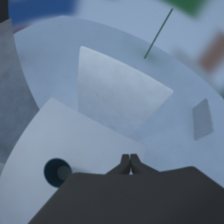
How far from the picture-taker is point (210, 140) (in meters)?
1.72

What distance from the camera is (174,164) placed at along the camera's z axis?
1295mm

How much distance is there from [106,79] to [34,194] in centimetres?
66.1

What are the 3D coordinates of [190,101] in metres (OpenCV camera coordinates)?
(1.904, -0.267, 2.209)

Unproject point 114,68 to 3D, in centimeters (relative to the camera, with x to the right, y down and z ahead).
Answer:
(0.7, -22.5, 53.9)

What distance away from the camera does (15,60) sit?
38.2cm

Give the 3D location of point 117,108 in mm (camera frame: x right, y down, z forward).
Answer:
(35, -23, 785)

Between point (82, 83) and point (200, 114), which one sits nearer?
point (82, 83)

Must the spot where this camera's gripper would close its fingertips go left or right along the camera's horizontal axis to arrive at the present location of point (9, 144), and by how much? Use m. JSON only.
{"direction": "left", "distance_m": 0.770}

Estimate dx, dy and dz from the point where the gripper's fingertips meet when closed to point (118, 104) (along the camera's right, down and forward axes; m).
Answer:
(0.023, -0.112, 0.608)

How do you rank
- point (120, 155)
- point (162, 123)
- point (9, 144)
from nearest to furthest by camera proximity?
point (120, 155), point (9, 144), point (162, 123)

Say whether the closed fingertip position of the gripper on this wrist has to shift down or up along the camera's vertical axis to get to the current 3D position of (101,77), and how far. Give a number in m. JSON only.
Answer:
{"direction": "up", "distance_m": 0.257}

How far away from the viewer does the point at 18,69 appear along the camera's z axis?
1.410 feet

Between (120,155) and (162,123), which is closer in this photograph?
(120,155)

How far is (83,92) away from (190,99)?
257.5 cm

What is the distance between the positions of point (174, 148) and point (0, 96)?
1.97 m

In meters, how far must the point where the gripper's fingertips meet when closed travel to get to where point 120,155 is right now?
0.33

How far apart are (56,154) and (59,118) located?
0.512ft

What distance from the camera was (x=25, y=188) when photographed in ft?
0.87

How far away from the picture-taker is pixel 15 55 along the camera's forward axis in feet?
1.20

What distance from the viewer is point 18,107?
1.817 feet

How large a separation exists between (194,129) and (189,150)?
0.49 meters

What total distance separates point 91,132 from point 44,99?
127.2 centimetres

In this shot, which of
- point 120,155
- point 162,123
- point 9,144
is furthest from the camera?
point 162,123

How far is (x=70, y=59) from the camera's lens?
1.91 meters

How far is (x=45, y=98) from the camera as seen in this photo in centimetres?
137.0
